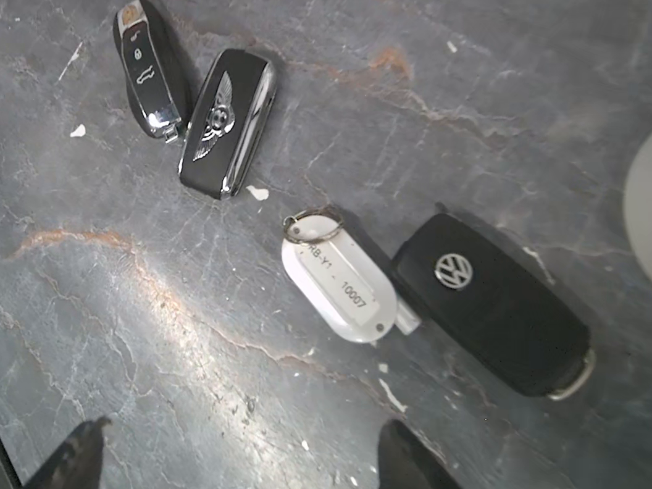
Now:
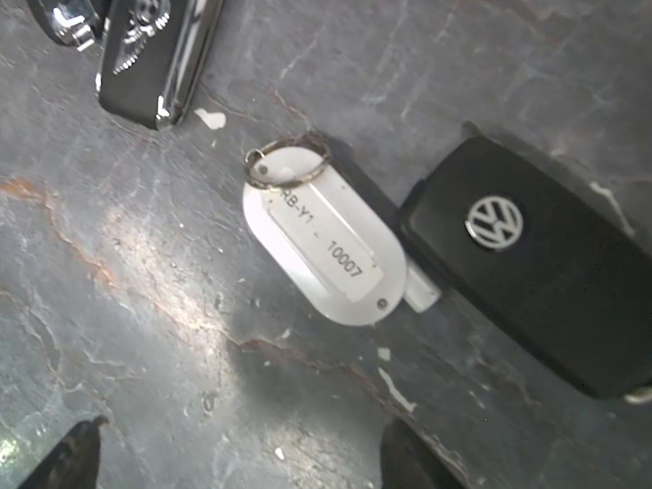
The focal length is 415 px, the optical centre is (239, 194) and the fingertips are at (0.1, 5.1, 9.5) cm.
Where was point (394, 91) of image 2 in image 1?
[388, 179]
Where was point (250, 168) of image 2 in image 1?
[287, 229]
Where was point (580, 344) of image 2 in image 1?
[513, 355]
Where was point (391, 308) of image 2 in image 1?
[386, 330]
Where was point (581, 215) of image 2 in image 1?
[511, 269]
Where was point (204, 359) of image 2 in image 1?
[249, 371]
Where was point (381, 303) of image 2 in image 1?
[379, 327]
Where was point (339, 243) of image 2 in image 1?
[349, 283]
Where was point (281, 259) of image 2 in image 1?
[309, 294]
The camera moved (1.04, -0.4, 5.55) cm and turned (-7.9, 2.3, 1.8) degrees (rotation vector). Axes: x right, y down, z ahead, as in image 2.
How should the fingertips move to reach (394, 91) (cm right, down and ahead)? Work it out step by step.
Same point in image 1: (388, 179)
Lens distortion: small, but non-square pixels can throw off triangulation
Depth ≈ 12.6 cm
Right of the camera ≈ 4.7 cm
Down from the camera ≈ -2.9 cm
Offset = (right, down, depth) − fingertips = (4.7, -2.9, 12.6) − (0.1, 5.1, 9.5) = (4.6, -8.0, 3.1) cm
Between the fingers? no
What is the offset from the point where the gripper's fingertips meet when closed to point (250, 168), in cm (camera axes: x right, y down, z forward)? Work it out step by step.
Same point in image 1: (287, 229)
Lens distortion: small
Without the rotation = (287, 229) rotated by (7.9, -2.3, -1.8) degrees = (270, 170)
Disparity in x = 270 − 250 = 20 px
Pixels from centre = 270 − 239 = 31 px
Depth = (focal length × move right − pixels from centre × move ahead) ÷ disparity = (415 × 1.04 − 31 × 5.55) ÷ 20 = (431.6 − 172.05) ÷ 20 = 259.55 ÷ 20 = 13.0 cm
Right of the camera = (x − centre x) × depth ÷ focal length = (250 − 239) × 13.0 ÷ 415 = 0.3 cm
Down from the camera = (y − centre y) × depth ÷ focal length = (168 − 194) × 13.0 ÷ 415 = -0.8 cm
Offset = (right, down, depth) − fingertips = (0.3, -0.8, 13.0) − (0.1, 5.1, 9.5) = (0.2, -5.9, 3.5) cm
Between the fingers? no
